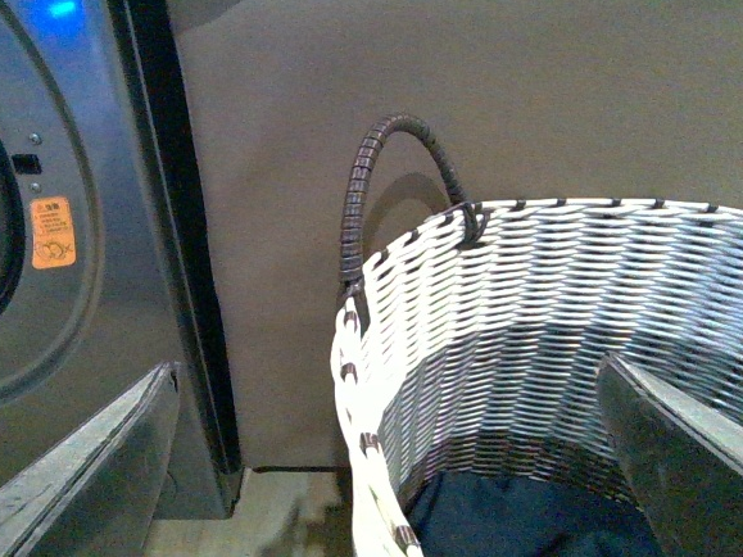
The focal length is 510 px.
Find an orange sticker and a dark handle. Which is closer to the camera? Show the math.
Orange sticker: at (54, 236), depth ≈ 41.3 cm
Dark handle: at (393, 123), depth ≈ 30.3 cm
Depths: 30.3 < 41.3
Closer: dark handle
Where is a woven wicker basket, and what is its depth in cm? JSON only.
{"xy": [476, 329], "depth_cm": 44.6}
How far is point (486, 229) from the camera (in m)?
0.393
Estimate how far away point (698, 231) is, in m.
0.407
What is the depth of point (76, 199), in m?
0.396
